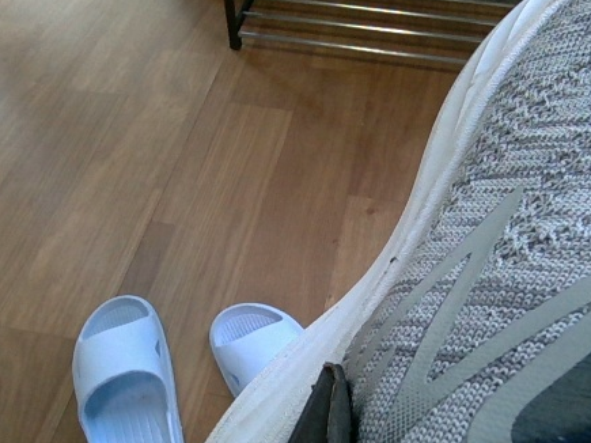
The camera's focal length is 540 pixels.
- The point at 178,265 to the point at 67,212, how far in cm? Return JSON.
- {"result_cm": 18.4}
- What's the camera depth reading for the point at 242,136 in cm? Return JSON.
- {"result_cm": 80.9}
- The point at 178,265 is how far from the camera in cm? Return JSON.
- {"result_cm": 66.6}
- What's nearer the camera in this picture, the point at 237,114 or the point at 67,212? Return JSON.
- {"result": "point at 67,212"}
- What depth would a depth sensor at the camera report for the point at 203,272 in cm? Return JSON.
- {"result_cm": 65.7}
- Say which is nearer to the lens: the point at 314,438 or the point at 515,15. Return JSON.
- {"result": "point at 314,438"}
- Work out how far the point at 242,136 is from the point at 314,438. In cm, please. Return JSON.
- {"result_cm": 75.7}
